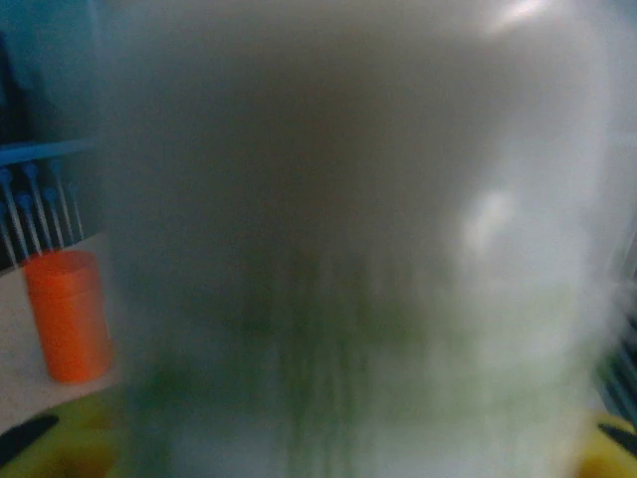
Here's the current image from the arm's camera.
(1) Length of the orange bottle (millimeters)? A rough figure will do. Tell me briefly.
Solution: Best guess, 118 mm.
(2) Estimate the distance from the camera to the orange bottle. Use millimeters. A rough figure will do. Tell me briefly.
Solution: About 314 mm from the camera.
